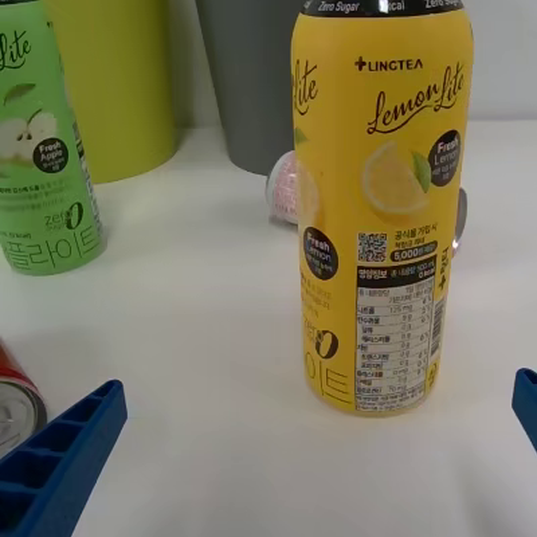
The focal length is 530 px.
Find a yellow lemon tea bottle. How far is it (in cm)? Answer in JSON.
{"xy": [381, 70], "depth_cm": 15.7}
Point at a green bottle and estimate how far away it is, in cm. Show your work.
Location: (47, 204)
Edge pixels: (51, 26), (51, 273)
Size in the image = 273 - 26 = 247 px
True size ≈ 15.2 cm
Distance from the camera = focal length · true size / size in the image = 530 · 15.2 / 247 = 32.6 cm
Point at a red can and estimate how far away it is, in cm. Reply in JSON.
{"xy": [20, 407], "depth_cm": 21.2}
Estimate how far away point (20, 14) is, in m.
0.280
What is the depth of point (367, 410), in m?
0.230
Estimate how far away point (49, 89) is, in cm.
30.2
